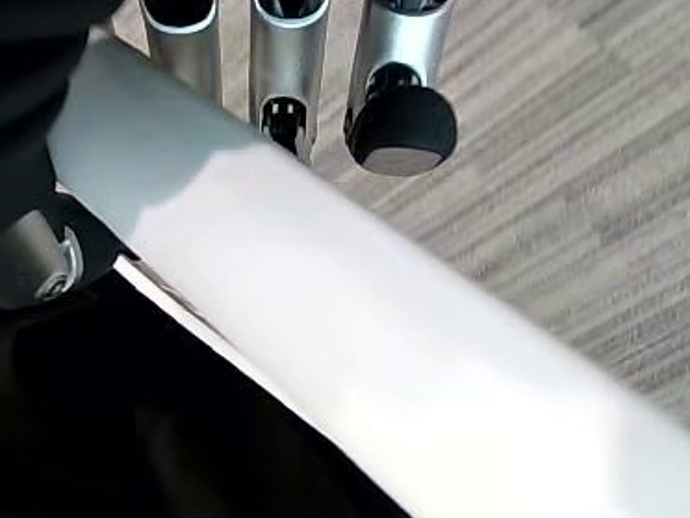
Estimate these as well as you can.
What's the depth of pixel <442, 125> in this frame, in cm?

Close to 12.4 centimeters.

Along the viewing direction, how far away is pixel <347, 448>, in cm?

Somewhere near 7.8 centimeters.

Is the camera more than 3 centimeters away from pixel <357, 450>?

yes

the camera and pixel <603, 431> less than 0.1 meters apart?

yes

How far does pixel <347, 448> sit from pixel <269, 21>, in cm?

Straight line: 8.3 centimeters.

